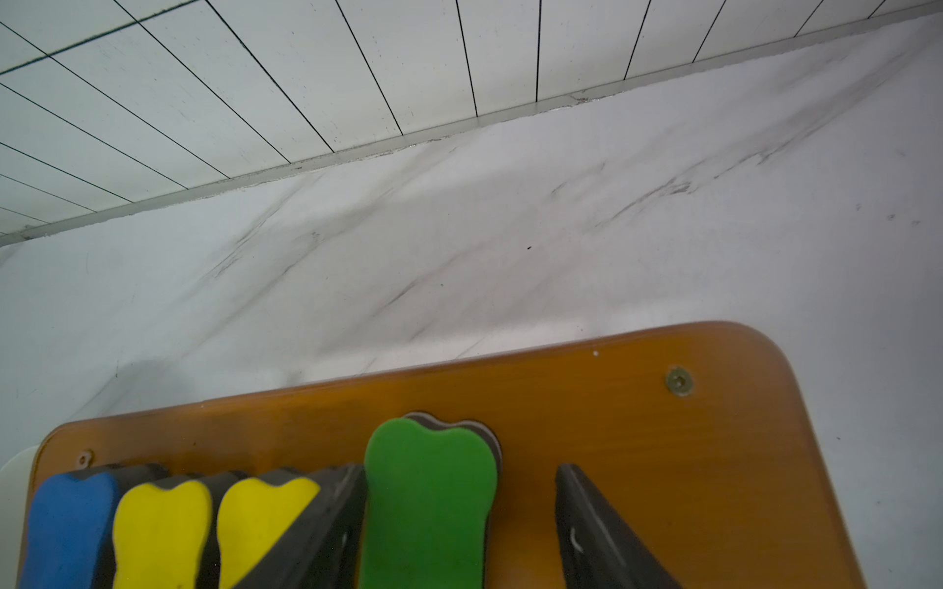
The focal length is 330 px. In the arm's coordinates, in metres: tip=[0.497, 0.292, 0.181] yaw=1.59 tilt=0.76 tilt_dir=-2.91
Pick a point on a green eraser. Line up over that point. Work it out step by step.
Green eraser: pixel (430, 471)
Going straight down, the gripper lands at: (460, 483)
Error right in the picture ≈ -0.006 m
Error up in the picture ≈ 0.004 m
Picture right, in the arm's axes = (cos(yaw), sin(yaw)) = (cos(1.59), sin(1.59)) = (-0.019, 1.000)
Picture up, in the arm's axes = (-sin(yaw), cos(yaw)) = (-1.000, -0.019)
Move = error right × picture right + error up × picture up = -0.006 × (-0.019, 1.000) + 0.004 × (-1.000, -0.019) = (-0.004, -0.006) m
Target = tip + move = (0.497, 0.292) + (-0.004, -0.006) = (0.493, 0.286) m
Length of the move = √((-0.004)² + (-0.006)²) = 0.007 m
Already lined up (within 0.02 m)? 0.007 < 0.02, so yes
